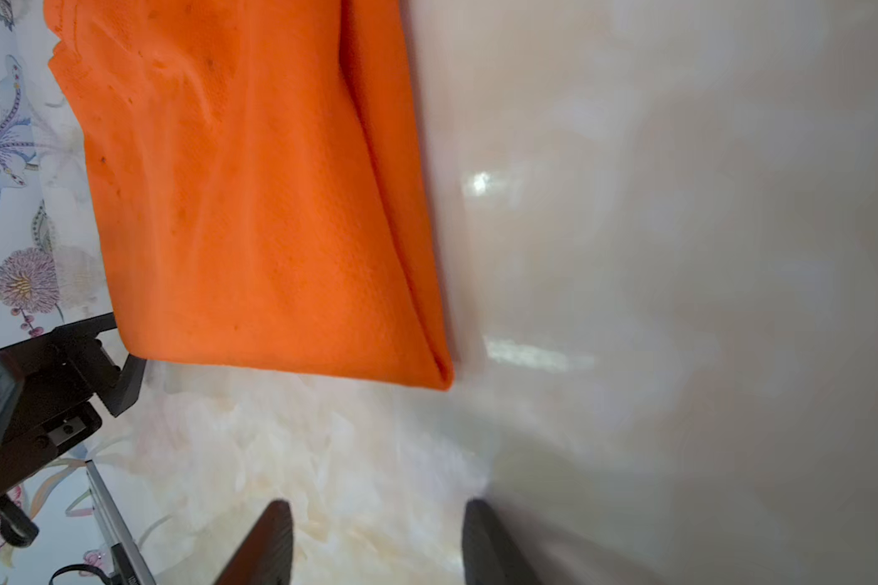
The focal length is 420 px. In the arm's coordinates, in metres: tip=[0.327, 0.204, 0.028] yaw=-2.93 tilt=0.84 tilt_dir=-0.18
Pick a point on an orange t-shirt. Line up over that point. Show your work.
Orange t-shirt: at (260, 191)
Spot straight below the gripper: (435, 498)
Gap right in the picture ≈ -0.040 m
Gap up in the picture ≈ 0.071 m
Picture right, in the arm's axes = (cos(yaw), sin(yaw)) = (cos(-2.93), sin(-2.93)) = (-0.978, -0.210)
Picture up, in the arm's axes = (-sin(yaw), cos(yaw)) = (0.210, -0.978)
Move = gap right × picture right + gap up × picture up = -0.040 × (-0.978, -0.210) + 0.071 × (0.210, -0.978) = (0.054, -0.061) m
New position = tip + move = (0.327, 0.204) + (0.054, -0.061) = (0.381, 0.143) m
Length of the move = √(0.054² + (-0.061)²) = 0.081 m
Lined up to begin with (within 0.02 m)? 0.081 ≥ 0.02, so no
